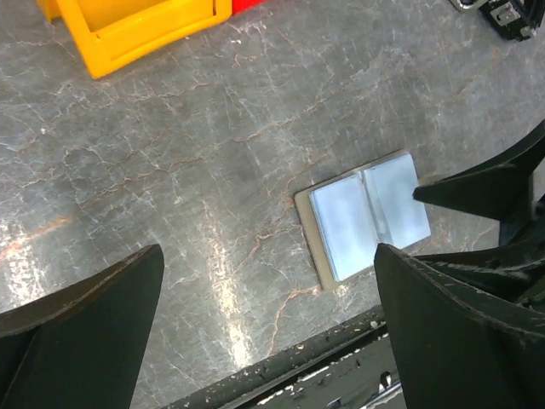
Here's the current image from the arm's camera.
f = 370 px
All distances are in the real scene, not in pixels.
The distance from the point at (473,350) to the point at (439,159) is 16.4 inches.
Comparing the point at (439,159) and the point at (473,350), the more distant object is the point at (439,159).
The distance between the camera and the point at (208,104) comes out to 12.4 inches.
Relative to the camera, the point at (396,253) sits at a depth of 5.0 inches.
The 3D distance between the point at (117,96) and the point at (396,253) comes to 9.6 inches.
